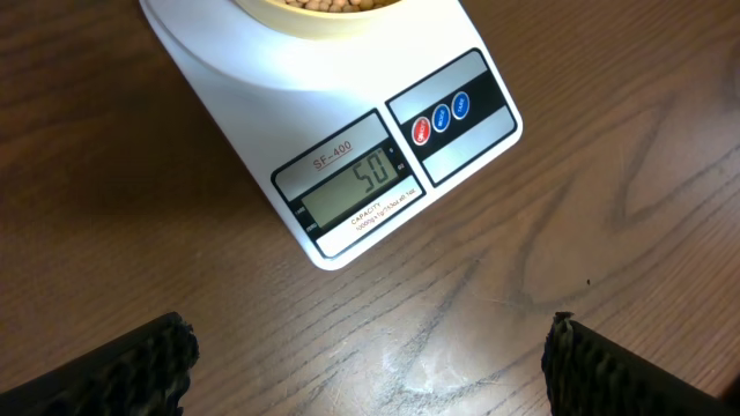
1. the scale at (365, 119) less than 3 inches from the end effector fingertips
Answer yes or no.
no
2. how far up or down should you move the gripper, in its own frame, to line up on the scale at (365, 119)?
up by 1.1 inches
